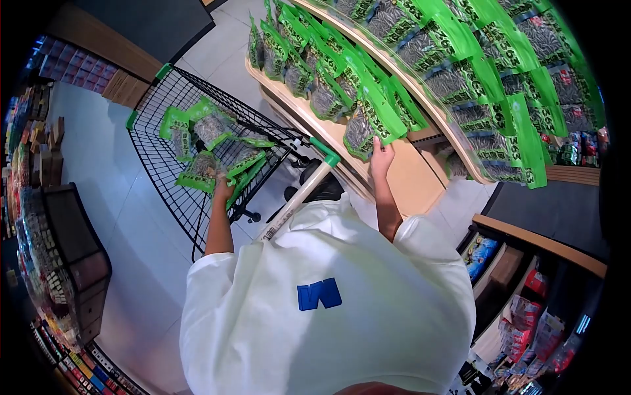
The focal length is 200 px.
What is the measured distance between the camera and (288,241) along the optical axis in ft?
1.25

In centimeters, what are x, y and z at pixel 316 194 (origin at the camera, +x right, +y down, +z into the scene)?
(3.2, -0.4, 63.1)

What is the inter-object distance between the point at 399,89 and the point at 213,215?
0.63 m

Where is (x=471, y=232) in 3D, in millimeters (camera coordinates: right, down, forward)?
(1586, 349, 1434)

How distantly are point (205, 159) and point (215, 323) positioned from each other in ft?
2.73

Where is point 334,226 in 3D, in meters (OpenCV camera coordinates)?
(0.055, 0.059, 0.389)

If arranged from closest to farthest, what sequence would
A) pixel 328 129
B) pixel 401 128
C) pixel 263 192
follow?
pixel 401 128 → pixel 328 129 → pixel 263 192

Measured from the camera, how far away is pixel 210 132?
0.83 m

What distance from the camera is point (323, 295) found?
0.23m

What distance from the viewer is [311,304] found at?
0.725 feet

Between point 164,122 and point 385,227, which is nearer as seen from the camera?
point 385,227

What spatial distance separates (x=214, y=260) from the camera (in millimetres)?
343

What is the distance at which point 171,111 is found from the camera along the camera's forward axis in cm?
77.3

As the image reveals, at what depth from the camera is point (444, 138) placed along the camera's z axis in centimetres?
52.1

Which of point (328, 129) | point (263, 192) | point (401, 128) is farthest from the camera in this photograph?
point (263, 192)

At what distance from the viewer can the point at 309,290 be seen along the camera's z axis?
245mm

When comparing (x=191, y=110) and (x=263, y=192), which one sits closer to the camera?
(x=191, y=110)

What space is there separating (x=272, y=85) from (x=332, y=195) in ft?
1.56

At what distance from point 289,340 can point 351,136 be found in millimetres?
577

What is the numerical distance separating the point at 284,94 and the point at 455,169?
74.2 centimetres

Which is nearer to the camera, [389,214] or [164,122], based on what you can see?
[389,214]

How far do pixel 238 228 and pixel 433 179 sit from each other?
1.17m

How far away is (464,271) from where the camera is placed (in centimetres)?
19.7
